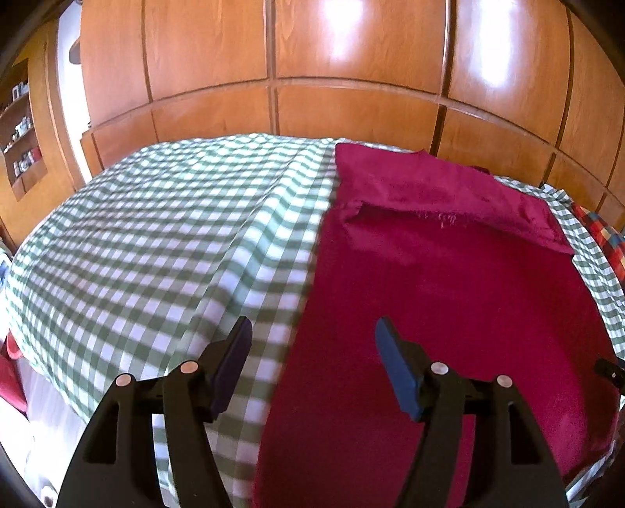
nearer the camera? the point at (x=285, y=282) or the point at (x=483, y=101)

The closer one is the point at (x=285, y=282).

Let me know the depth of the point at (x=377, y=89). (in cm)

It's about 40.5 cm away.

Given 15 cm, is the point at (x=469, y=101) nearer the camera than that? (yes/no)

No.

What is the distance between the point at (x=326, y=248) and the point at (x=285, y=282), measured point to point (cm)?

It comes to 5.3 cm.

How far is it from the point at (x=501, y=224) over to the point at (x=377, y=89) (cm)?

About 38.1 cm apart.

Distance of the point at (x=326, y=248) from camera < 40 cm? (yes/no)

Yes.

